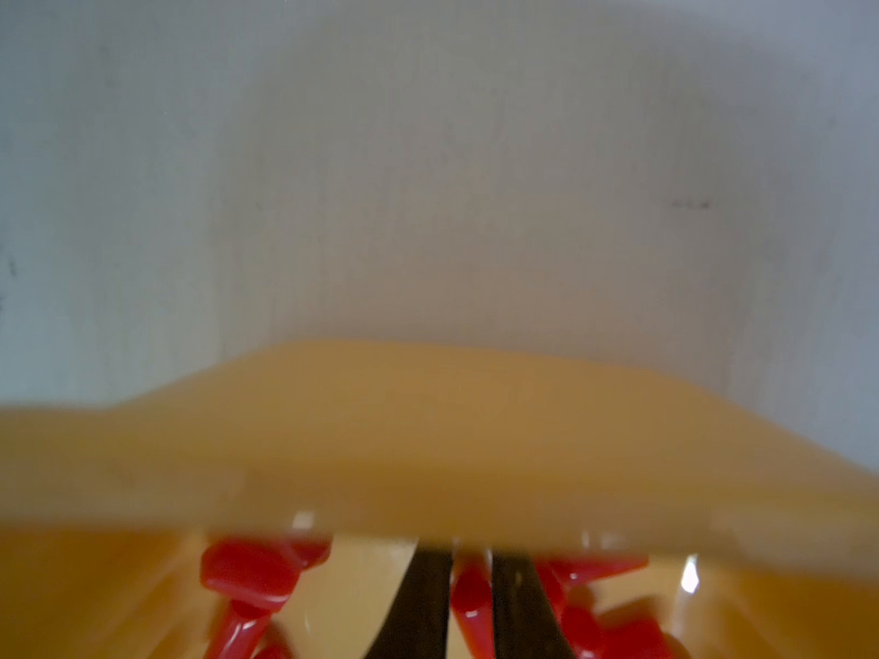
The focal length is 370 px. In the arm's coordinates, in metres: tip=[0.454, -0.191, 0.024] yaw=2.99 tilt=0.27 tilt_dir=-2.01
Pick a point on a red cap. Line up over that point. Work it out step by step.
Red cap: pixel (248, 570)
Spot straight below the gripper: (470, 519)
Error right in the picture ≈ -0.057 m
Error up in the picture ≈ -0.007 m
Picture right, in the arm's axes = (cos(yaw), sin(yaw)) = (cos(2.99), sin(2.99)) = (-0.989, 0.151)
Picture up, in the arm's axes = (-sin(yaw), cos(yaw)) = (-0.151, -0.989)
Move = error right · picture right + error up · picture up = -0.057 · (-0.989, 0.151) + (-0.007) · (-0.151, -0.989) = (0.057, -0.002) m
New position = tip + move = (0.454, -0.191) + (0.057, -0.002) = (0.511, -0.193) m
Distance to move = √(0.057² + (-0.002)²) = 0.057 m
Already lined up (within 0.02 m)? 0.057 ≥ 0.02, so no
